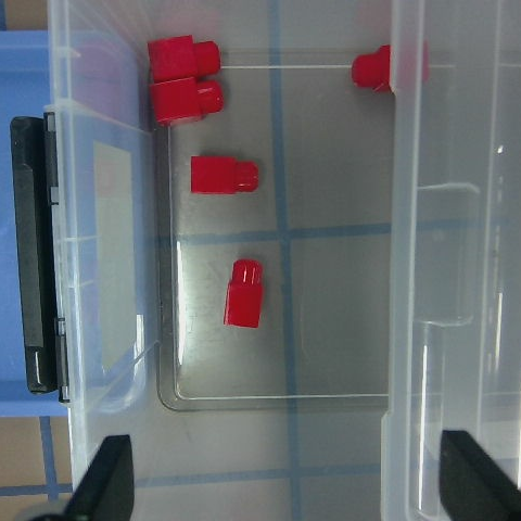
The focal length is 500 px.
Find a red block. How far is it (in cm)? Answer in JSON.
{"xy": [177, 59], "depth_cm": 41.2}
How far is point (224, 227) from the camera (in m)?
0.467
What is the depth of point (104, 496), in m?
0.117
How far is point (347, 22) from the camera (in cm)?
44.3
